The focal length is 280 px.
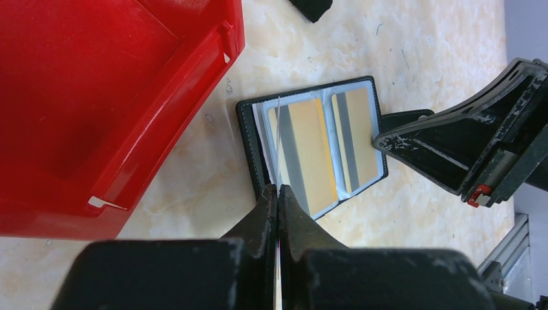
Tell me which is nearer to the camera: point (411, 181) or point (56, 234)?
point (56, 234)

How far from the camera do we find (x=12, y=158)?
12.2cm

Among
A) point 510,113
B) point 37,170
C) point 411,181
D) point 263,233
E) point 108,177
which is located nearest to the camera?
point 263,233

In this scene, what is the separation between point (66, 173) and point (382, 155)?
25.4 centimetres

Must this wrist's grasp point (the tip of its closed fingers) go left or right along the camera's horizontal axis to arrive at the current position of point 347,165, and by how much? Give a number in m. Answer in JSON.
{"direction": "right", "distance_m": 0.059}

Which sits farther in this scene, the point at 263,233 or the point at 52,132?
the point at 52,132

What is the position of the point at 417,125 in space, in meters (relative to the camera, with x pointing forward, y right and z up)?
(0.231, 0.116, 0.024)

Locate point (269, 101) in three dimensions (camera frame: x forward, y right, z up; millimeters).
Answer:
(187, -6, 36)

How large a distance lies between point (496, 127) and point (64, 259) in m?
0.273

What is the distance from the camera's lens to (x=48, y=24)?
0.422 feet

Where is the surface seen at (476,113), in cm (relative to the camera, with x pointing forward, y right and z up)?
(19.7, 14.1, 3.0)

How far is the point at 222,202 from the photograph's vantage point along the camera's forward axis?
18.4 centimetres

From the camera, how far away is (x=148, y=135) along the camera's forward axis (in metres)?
0.118

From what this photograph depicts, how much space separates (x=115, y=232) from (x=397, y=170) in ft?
0.904

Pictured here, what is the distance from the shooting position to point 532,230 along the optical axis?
2.030 ft

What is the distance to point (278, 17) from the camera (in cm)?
20.8

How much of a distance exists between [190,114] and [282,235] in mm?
82

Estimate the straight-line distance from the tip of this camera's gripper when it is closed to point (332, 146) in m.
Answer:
0.093

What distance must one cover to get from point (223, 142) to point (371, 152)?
14.6 centimetres

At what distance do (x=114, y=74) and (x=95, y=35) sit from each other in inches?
0.79

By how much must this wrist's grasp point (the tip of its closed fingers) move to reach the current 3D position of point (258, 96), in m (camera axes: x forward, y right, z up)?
(0.050, -0.014, 0.061)

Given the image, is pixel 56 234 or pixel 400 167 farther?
pixel 400 167

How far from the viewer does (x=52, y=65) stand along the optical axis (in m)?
0.129

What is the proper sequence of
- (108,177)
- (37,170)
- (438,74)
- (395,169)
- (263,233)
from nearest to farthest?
(263,233)
(108,177)
(37,170)
(395,169)
(438,74)

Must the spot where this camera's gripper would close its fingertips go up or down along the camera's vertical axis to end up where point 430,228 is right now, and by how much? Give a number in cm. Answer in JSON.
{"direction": "down", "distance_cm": 7.5}

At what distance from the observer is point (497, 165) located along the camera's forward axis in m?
0.191

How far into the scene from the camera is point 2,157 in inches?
4.73
